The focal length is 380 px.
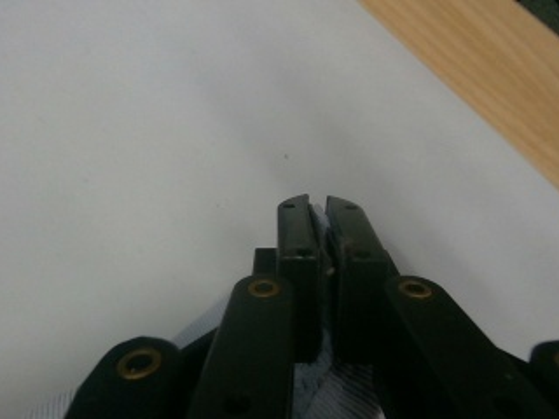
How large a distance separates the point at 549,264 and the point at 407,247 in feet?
0.186

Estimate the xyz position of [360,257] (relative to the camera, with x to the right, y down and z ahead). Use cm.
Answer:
(1.7, 1.0, 8.1)

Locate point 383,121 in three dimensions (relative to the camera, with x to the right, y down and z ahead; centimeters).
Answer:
(4.5, -3.8, 16.5)

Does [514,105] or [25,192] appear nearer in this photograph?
[25,192]

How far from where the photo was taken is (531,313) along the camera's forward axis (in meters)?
0.141

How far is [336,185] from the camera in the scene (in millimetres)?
153

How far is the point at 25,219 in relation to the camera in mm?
139

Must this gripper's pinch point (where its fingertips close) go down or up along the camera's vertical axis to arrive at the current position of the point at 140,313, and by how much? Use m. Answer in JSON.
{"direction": "down", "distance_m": 0.030}

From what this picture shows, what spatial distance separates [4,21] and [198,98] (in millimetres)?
96

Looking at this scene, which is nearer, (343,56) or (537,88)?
(343,56)

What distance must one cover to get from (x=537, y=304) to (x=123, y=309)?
0.497 ft

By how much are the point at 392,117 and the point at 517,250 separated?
74 mm

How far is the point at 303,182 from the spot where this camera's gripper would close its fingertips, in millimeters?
43

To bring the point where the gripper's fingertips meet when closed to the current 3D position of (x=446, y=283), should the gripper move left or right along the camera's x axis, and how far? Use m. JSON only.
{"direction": "right", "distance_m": 0.054}

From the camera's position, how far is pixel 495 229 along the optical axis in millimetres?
151

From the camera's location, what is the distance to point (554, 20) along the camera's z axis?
108.7cm

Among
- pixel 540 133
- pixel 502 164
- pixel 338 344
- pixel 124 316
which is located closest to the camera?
pixel 338 344

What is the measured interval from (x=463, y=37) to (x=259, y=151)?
0.143m

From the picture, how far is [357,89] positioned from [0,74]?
0.502 ft

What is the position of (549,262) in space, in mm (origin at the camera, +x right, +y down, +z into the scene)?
(106, 21, 148)

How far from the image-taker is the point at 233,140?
0.156m

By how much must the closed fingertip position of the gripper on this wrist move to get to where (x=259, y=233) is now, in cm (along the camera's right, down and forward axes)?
(-1.6, 0.3, 3.1)

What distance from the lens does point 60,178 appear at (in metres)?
0.145

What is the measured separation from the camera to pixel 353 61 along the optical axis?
174mm

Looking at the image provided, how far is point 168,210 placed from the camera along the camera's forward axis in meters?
0.144

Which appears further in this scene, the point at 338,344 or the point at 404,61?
the point at 404,61

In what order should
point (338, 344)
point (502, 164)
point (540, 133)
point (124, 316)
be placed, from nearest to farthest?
point (338, 344) → point (124, 316) → point (502, 164) → point (540, 133)
